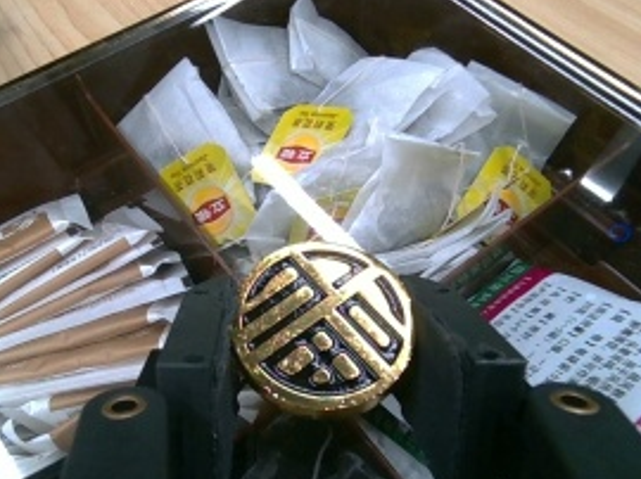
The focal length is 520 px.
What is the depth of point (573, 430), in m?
0.06
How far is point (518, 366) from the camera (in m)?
0.07
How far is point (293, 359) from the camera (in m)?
0.09
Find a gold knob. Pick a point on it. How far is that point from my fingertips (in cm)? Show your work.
Where the fingertips would meet: at (312, 319), depth ≈ 11.2 cm
Gold knob: at (321, 328), depth ≈ 8.7 cm
Ahead = object depth - fingertip depth = 8.7 - 11.2 = -2.5 cm
Right of the fingertips ≈ -0.1 cm
Down from the fingertips ≈ 0.0 cm
Total distance = sqrt(ahead^2 + right^2 + down^2) = sqrt((-2.5)^2 + (-0.1)^2 + 0.0^2) = 2.5 cm
